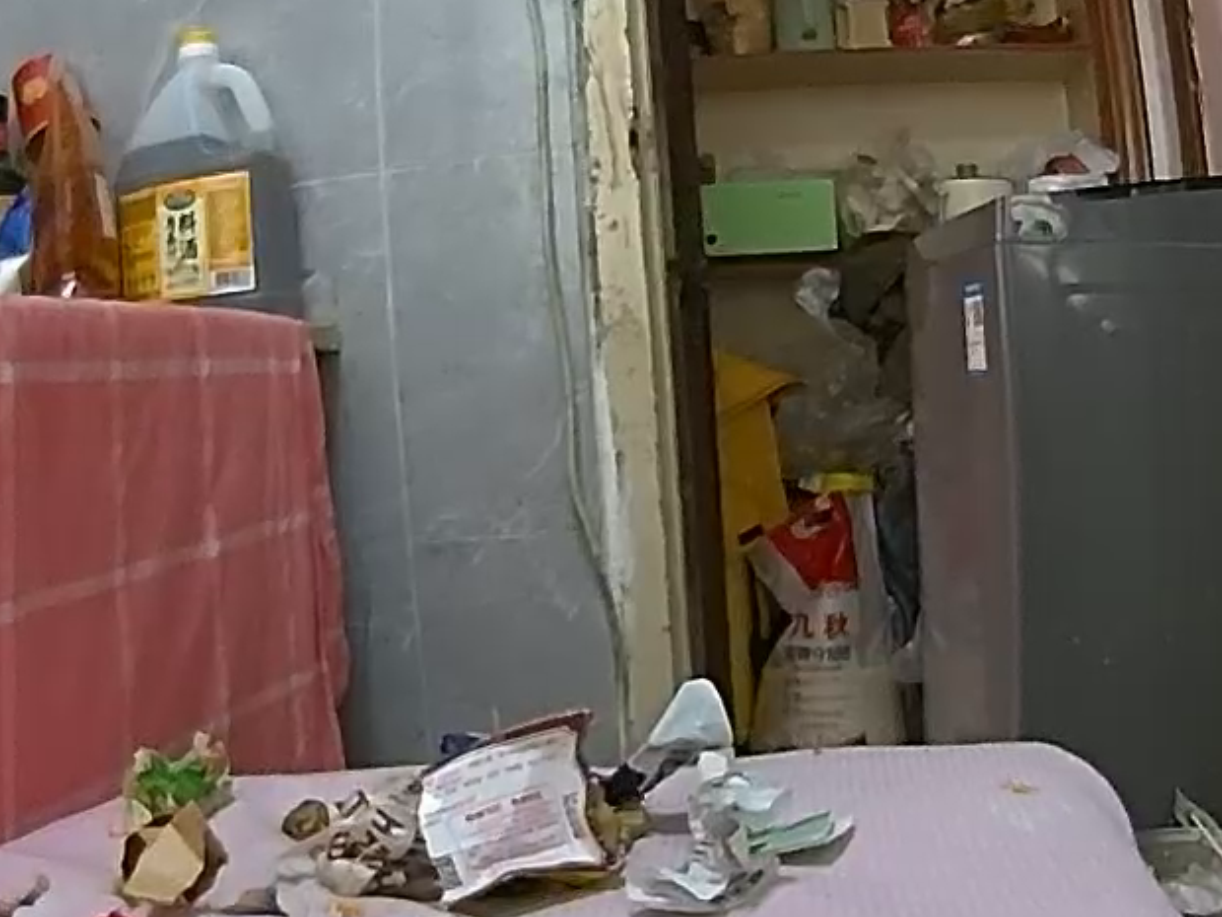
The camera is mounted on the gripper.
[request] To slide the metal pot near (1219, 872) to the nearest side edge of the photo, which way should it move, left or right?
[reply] right
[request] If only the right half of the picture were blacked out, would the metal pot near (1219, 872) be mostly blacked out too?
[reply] yes
